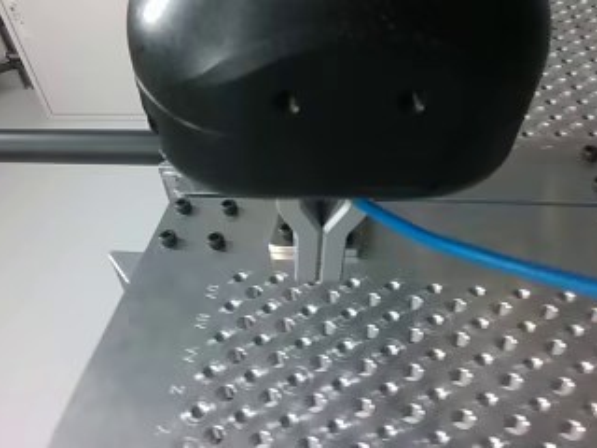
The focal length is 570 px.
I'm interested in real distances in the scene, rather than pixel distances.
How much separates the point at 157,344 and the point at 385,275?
11.9cm

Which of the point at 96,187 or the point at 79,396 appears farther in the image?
the point at 96,187

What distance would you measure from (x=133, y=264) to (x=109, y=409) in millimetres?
109

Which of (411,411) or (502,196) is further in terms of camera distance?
(502,196)

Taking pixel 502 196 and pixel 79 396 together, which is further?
pixel 502 196

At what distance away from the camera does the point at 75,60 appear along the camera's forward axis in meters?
1.679

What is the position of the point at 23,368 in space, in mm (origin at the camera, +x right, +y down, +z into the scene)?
(-583, 307, 1177)

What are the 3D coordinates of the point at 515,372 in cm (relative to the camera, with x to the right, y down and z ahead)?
(9.3, 6.3, 24.4)

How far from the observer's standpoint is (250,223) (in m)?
0.334

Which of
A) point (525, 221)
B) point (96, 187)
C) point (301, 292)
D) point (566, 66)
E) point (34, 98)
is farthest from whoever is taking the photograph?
point (34, 98)

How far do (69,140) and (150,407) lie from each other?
31.2 cm

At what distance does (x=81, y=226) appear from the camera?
146.4 cm

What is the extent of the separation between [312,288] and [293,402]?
66 mm

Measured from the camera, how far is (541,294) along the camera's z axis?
0.274 m

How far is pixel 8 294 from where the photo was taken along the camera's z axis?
52.33 inches

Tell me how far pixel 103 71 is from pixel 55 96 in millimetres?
212

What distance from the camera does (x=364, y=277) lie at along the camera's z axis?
0.293 m

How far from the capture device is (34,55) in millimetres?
1691

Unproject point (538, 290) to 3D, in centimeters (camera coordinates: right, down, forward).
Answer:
(11.5, 3.2, 27.7)

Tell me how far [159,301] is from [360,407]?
0.119 metres

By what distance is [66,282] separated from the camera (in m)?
1.335

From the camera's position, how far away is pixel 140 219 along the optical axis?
4.794 ft

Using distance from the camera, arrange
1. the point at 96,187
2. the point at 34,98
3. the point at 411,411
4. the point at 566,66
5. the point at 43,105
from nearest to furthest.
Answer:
the point at 411,411, the point at 566,66, the point at 96,187, the point at 43,105, the point at 34,98
